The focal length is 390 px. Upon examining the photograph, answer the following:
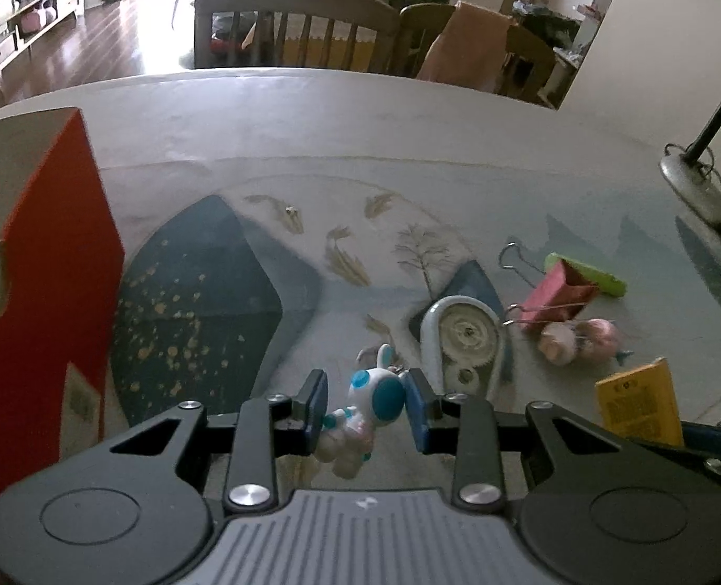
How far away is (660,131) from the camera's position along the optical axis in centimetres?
72.1

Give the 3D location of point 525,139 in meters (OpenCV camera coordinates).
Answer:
(0.194, -0.180, 0.413)

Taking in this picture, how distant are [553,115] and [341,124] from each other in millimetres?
351

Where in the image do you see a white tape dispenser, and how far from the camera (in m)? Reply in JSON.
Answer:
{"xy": [467, 339], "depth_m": 0.216}

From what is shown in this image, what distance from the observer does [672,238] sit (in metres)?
0.383

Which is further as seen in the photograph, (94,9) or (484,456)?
(94,9)

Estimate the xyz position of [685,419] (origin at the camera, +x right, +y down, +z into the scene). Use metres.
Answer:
(0.262, 0.104, 0.226)

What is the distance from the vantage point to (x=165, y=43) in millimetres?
2078

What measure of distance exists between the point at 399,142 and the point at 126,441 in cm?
33.2

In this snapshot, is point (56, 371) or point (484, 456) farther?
point (56, 371)

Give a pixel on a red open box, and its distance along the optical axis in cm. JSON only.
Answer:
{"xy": [49, 303], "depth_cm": 11.9}

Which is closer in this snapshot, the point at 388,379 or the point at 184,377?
the point at 388,379

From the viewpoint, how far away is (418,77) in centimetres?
85.7

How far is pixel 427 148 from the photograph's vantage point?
1.147 ft

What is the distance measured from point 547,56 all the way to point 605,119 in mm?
253

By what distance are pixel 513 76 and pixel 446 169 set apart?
3.187 meters

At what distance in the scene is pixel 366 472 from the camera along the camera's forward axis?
177mm

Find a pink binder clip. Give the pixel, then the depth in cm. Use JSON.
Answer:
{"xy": [558, 293], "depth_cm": 21.2}

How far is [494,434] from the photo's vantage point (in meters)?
0.086

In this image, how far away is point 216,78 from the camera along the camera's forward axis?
36.3 cm
